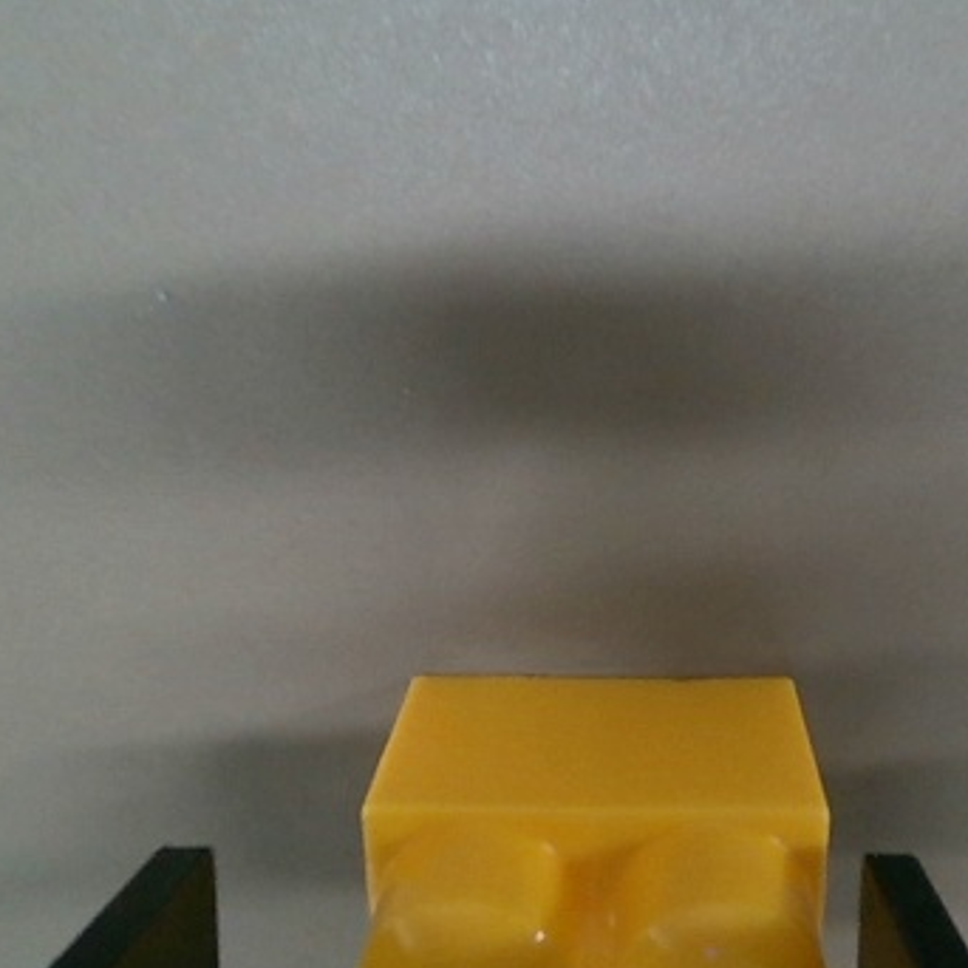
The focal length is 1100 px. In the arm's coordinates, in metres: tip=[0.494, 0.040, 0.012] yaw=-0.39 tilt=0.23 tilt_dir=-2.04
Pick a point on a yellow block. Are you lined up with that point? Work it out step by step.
Yellow block: at (575, 833)
Going straight down, the gripper lands at: (542, 877)
Gap right in the picture ≈ 0.006 m
Gap up in the picture ≈ 0.020 m
Picture right, in the arm's axes = (cos(yaw), sin(yaw)) = (cos(-0.39), sin(-0.39)) = (0.925, -0.380)
Picture up, in the arm's axes = (-sin(yaw), cos(yaw)) = (0.380, 0.925)
Move = gap right × picture right + gap up × picture up = 0.006 × (0.925, -0.380) + 0.020 × (0.380, 0.925) = (0.013, 0.016) m
New position = tip + move = (0.494, 0.040) + (0.013, 0.016) = (0.507, 0.056) m
Distance to move = √(0.013² + 0.016²) = 0.021 m
Lined up (within 0.02 m)? 0.021 ≥ 0.02, so no
